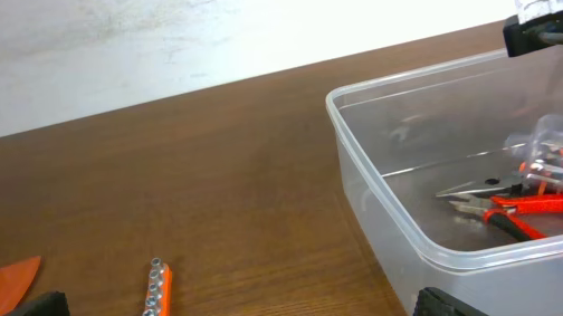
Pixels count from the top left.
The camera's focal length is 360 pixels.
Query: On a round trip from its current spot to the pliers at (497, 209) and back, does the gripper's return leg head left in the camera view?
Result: yes
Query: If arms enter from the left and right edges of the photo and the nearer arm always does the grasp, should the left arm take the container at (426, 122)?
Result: no
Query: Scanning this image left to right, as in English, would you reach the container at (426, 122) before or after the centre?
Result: after
